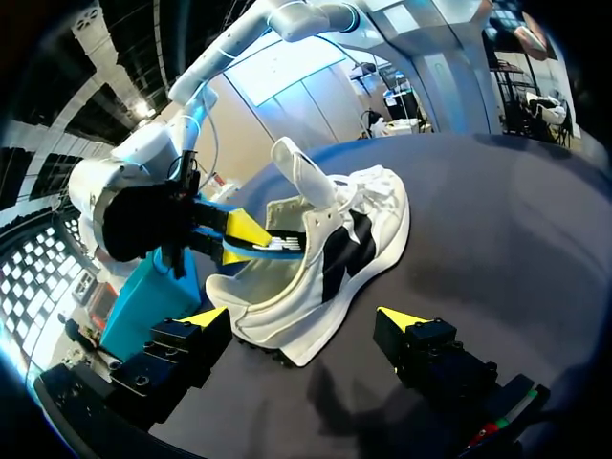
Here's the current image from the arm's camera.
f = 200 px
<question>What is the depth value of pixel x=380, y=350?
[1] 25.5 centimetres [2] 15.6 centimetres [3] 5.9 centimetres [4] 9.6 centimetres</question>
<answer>[2] 15.6 centimetres</answer>
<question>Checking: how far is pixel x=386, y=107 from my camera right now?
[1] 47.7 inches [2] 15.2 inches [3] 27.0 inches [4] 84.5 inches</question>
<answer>[4] 84.5 inches</answer>
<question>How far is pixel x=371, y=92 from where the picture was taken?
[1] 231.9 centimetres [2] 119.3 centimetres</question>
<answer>[1] 231.9 centimetres</answer>
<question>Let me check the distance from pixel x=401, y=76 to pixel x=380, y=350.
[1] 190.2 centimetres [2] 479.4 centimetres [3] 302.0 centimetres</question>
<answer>[3] 302.0 centimetres</answer>
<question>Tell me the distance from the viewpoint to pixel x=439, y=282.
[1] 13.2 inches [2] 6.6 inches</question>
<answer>[2] 6.6 inches</answer>
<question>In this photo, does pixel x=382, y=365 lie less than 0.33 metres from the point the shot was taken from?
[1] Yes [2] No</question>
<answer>[1] Yes</answer>
